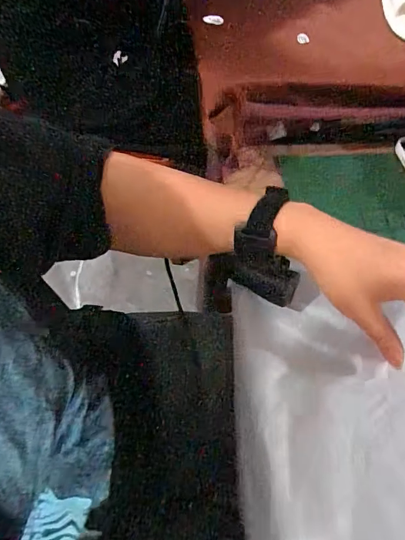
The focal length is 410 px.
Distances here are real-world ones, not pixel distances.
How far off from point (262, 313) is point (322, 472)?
0.136 meters

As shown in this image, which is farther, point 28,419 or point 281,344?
point 281,344

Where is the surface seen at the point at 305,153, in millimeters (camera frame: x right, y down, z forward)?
(131, -150, 487)

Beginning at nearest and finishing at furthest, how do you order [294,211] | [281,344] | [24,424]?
[24,424] → [294,211] → [281,344]

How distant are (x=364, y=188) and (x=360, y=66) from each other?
0.144m

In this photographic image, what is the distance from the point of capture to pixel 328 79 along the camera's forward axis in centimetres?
42.7

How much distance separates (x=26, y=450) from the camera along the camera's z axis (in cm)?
26.1

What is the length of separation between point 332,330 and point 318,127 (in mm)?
244

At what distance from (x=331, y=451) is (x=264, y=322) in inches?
4.63

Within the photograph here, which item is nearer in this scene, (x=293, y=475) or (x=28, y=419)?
(x=28, y=419)

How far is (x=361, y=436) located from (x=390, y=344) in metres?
0.086

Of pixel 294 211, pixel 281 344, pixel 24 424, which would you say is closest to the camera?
pixel 24 424

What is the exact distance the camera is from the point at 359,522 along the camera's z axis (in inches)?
13.05

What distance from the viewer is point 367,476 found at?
34.1 cm

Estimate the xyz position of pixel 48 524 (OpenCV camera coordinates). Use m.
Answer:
(-0.092, 0.153, 0.288)

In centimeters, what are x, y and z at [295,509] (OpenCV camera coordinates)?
(7.6, 18.2, 34.5)

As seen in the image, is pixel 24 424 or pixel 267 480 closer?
pixel 24 424

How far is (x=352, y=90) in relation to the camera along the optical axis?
0.423m

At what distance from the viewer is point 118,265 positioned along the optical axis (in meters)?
1.077

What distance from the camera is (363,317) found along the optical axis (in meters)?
0.318

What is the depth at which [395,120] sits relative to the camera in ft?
1.465

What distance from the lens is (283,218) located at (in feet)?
1.073

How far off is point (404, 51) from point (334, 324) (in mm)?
329
